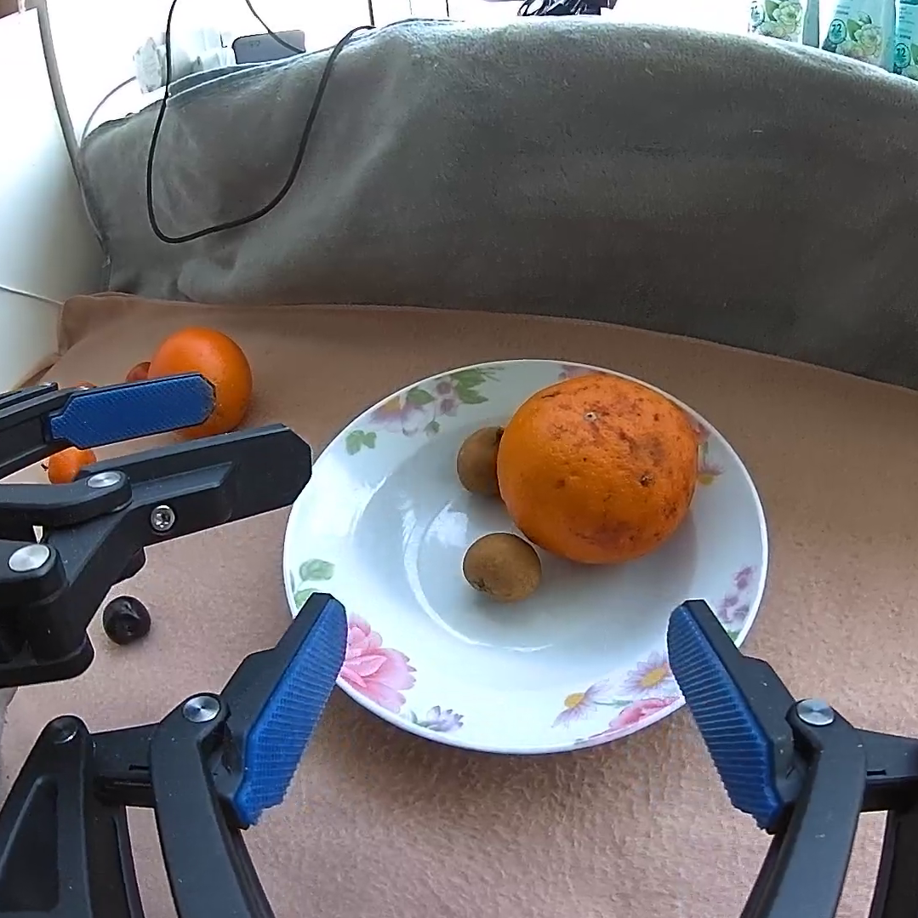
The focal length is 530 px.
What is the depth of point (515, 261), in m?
0.269
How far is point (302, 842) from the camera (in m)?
0.129
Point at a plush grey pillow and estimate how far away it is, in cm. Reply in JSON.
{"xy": [752, 193], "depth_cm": 20.4}
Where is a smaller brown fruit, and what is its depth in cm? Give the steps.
Position in the image: (501, 566)
Endpoints: (468, 549), (538, 583)
Span in the image = √((538 - 468)² + (583 - 549)²) = 78 px
Physical span ≈ 2.7 cm
Depth = focal length × physical span / span in the image = 530 × 2.7 / 78 = 18.3 cm
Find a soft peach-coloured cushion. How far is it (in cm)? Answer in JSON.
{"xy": [445, 888], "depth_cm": 11.9}
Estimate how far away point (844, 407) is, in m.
0.240
